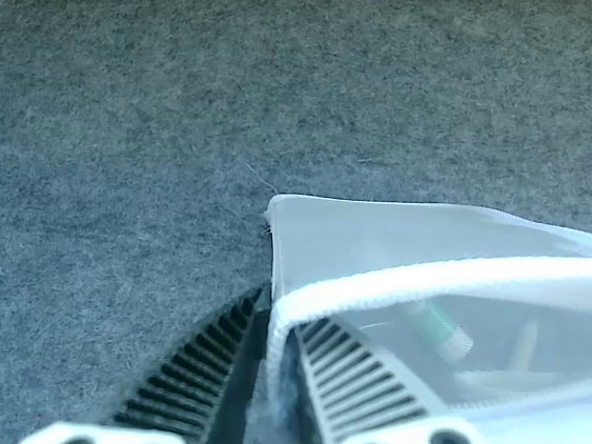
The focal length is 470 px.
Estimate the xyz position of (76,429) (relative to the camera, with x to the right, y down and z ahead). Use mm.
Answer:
(-35, 33, 76)

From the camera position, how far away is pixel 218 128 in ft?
1.04

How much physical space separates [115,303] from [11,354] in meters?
0.06

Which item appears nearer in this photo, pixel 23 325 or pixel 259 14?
pixel 23 325

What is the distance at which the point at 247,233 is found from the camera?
0.30 meters

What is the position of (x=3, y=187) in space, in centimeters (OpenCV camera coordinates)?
(-18.7, -2.2, 30.3)

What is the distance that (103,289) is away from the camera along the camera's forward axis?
0.28 m

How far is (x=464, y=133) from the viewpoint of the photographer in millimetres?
320

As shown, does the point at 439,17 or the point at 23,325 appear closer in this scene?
the point at 23,325

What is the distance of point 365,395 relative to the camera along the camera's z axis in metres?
0.09

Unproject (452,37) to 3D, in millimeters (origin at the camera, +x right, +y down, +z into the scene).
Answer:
(112, -132, 344)

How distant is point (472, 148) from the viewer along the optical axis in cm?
31.6

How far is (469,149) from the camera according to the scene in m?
0.32

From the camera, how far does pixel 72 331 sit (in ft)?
0.91

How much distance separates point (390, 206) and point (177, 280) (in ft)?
0.46

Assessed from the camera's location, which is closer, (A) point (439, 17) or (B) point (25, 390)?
(B) point (25, 390)

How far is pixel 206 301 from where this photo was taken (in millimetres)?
282

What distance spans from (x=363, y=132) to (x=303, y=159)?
0.04 metres

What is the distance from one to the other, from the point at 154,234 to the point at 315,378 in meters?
0.22

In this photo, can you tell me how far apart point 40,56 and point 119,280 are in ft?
0.57

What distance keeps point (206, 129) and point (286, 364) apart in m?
0.24
